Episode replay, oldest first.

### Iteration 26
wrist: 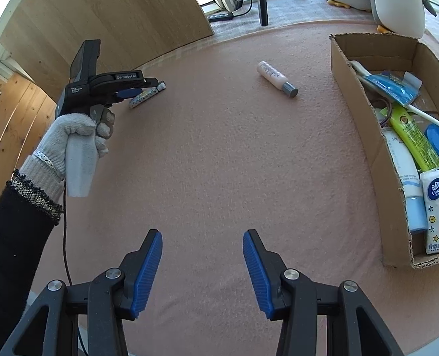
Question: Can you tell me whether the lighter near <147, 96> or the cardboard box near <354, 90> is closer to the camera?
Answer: the cardboard box

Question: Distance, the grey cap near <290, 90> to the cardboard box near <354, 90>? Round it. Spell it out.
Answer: nine centimetres

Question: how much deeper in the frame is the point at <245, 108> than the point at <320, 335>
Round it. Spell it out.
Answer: thirteen centimetres

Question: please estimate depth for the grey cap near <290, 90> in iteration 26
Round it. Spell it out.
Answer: twenty-three centimetres

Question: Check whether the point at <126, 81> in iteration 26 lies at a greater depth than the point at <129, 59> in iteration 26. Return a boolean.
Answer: false


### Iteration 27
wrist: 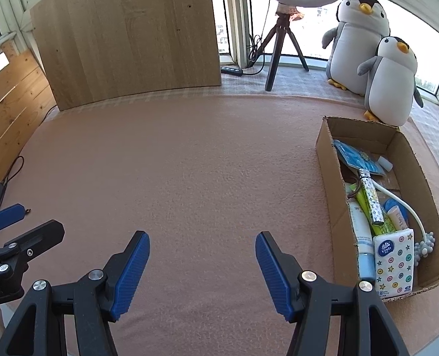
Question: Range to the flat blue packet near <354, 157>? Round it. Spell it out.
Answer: twenty-six centimetres

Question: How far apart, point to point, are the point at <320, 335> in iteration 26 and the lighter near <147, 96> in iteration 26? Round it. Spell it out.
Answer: forty-four centimetres

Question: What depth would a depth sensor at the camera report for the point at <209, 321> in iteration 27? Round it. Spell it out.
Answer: nineteen centimetres

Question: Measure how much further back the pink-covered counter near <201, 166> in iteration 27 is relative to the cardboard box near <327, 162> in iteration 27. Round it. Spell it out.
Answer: six centimetres

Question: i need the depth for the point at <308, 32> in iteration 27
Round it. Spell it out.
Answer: forty-five centimetres

